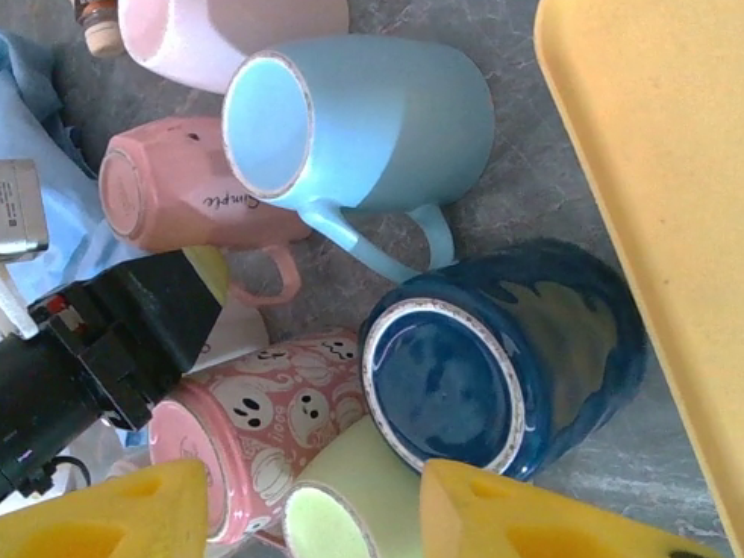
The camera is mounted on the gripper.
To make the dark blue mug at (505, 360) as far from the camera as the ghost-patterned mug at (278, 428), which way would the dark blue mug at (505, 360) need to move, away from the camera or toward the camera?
away from the camera
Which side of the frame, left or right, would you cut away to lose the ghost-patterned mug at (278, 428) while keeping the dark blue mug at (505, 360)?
left
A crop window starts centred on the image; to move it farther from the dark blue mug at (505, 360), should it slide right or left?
left
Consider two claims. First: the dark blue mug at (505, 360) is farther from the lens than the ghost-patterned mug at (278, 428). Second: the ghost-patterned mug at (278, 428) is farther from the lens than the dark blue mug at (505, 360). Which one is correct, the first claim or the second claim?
the second claim
